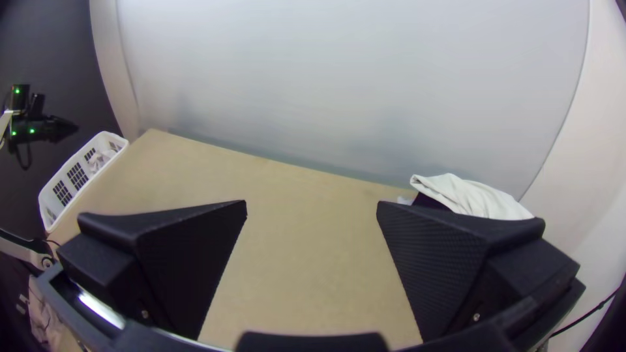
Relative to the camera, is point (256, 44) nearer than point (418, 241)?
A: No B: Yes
A: No
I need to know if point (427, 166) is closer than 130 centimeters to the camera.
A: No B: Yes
B: Yes
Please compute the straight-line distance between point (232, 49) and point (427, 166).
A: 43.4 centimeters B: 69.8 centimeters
B: 69.8 centimeters
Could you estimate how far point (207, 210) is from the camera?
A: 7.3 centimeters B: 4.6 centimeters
A: 7.3 centimeters
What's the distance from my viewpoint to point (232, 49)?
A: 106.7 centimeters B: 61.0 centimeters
B: 61.0 centimeters
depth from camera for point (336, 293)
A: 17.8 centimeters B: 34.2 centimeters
B: 34.2 centimeters
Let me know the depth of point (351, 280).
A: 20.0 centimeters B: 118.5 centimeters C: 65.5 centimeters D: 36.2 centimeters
D: 36.2 centimeters
